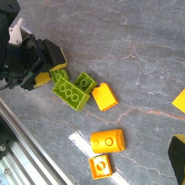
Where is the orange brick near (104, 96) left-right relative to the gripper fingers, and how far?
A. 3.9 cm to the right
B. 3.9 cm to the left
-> A
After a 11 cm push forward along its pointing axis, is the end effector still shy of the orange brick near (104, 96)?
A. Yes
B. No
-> A
